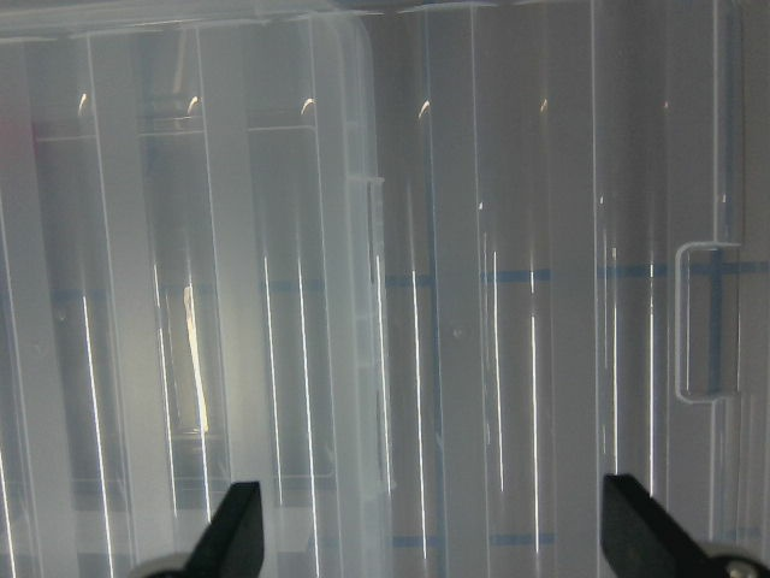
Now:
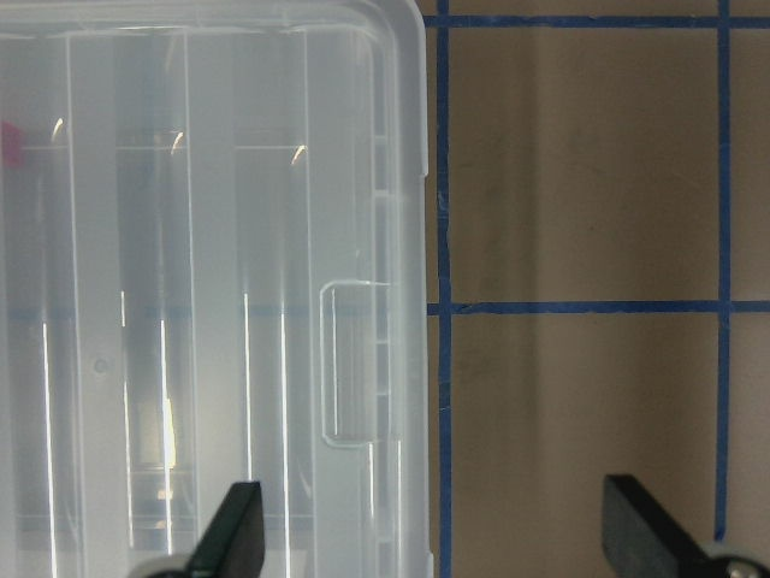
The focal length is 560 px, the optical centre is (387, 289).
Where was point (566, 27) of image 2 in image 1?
out of view
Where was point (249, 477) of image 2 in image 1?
[277, 441]
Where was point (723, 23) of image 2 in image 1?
out of view
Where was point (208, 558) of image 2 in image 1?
on the gripper
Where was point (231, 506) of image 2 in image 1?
on the gripper
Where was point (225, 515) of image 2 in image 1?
on the gripper
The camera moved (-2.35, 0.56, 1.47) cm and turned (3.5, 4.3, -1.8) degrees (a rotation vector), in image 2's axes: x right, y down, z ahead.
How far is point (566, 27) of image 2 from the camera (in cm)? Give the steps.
Same point in image 1: out of view, so can't triangulate
Estimated depth ≈ 45.6 cm
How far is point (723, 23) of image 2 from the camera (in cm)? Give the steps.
Same point in image 1: out of view, so can't triangulate
Estimated depth ≈ 45.8 cm
